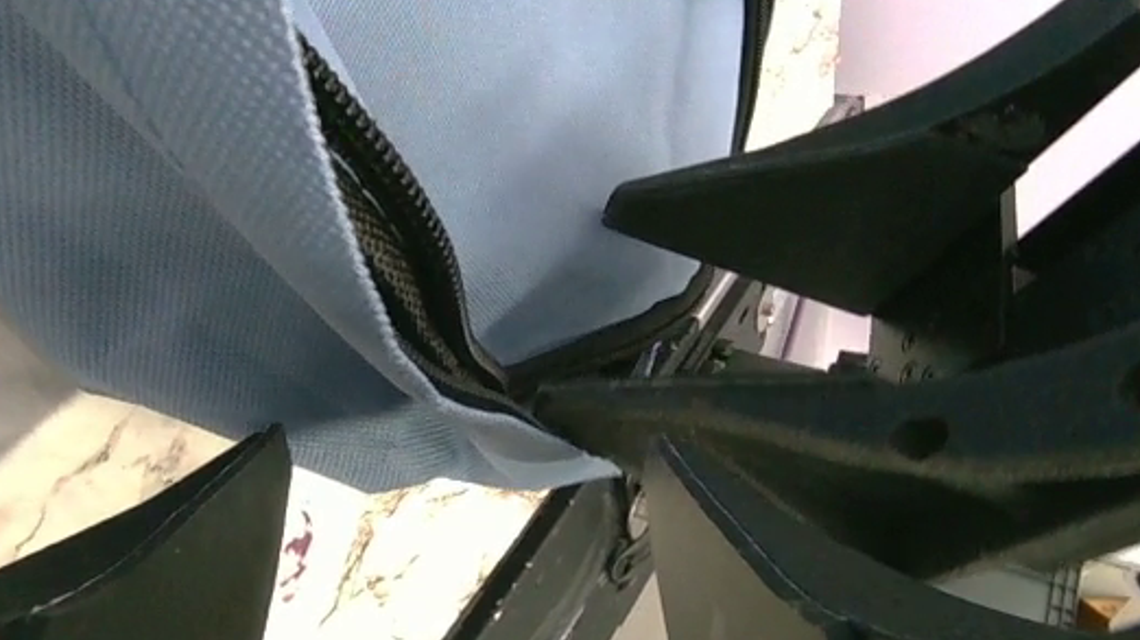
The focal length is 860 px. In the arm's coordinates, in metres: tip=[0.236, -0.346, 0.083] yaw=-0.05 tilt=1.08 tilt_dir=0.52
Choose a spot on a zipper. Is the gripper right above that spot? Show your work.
Zipper: pixel (400, 234)
Spot straight below the gripper: (362, 420)
Offset right in the picture ~ -0.005 m, after correcting for the viewing angle (in raw pixels, the point is right of the landing spot)
Offset up in the picture ~ 0.039 m
Picture right, in the arm's axes = (cos(yaw), sin(yaw)) = (cos(-0.05), sin(-0.05)) = (0.999, -0.050)
Picture up, in the arm's axes = (-sin(yaw), cos(yaw)) = (0.050, 0.999)
Move = offset right * picture right + offset up * picture up = -0.005 * (0.999, -0.050) + 0.039 * (0.050, 0.999) = (-0.003, 0.039) m
New position = tip + move = (0.236, -0.346) + (-0.003, 0.039) = (0.233, -0.307) m
Length of the move = sqrt((-0.003)**2 + 0.039**2) = 0.039 m
Lined up (within 0.02 m)? 0.039 >= 0.02, so no
